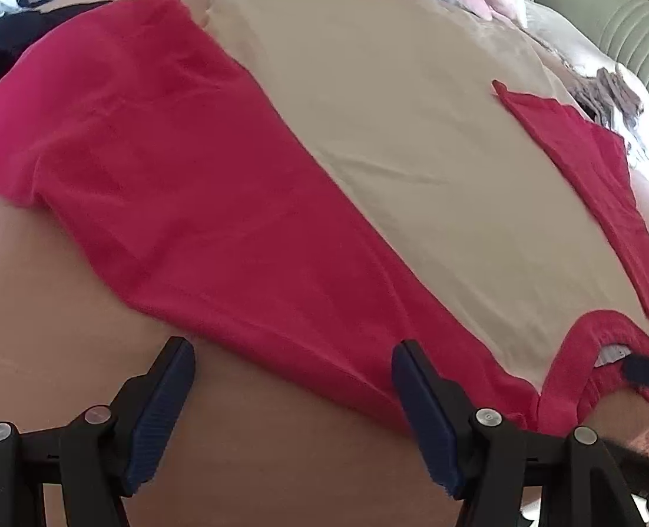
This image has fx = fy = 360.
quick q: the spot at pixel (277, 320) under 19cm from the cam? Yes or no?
yes

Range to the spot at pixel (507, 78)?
38.0cm

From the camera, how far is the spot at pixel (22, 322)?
10.6cm

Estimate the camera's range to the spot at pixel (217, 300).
13.2cm

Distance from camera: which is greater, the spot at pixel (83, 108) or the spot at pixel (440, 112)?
the spot at pixel (440, 112)

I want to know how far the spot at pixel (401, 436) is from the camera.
12.6cm

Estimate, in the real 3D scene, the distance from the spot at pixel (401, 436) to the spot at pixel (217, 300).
8.7cm

